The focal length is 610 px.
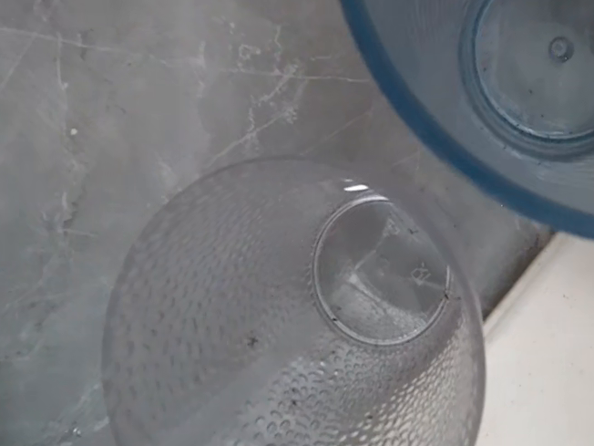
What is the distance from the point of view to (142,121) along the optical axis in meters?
0.241

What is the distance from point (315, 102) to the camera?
219 millimetres

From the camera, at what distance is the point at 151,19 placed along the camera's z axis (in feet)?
0.773

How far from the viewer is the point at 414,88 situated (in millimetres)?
74

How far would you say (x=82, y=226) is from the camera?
0.830ft

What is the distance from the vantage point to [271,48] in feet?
0.729

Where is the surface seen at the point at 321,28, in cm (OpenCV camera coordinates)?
(1.0, -6.5, 21.5)

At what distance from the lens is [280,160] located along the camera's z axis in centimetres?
21.8

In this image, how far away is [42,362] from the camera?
0.264 metres

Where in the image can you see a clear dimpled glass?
[292, 359]

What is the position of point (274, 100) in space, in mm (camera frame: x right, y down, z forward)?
(-6, -42, 224)

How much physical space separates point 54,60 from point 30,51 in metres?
0.010
